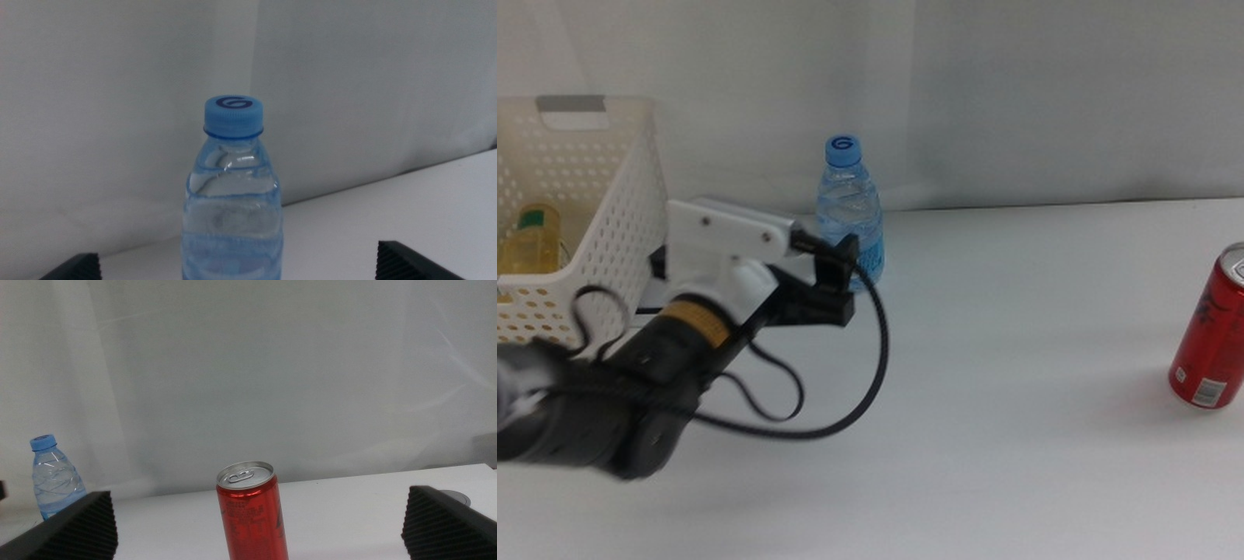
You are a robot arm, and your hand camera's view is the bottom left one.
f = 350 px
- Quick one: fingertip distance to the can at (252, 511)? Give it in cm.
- About 17.7 cm straight-line.
